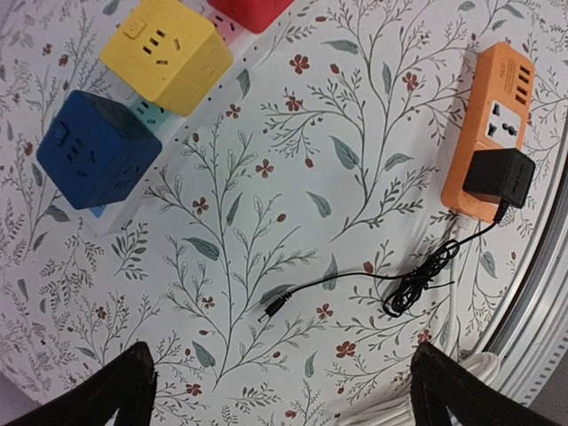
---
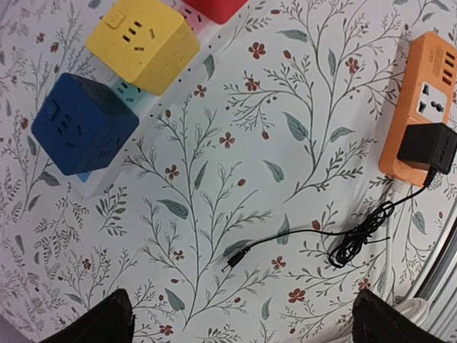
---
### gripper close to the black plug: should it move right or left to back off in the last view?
Left

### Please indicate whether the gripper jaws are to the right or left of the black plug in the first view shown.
Left

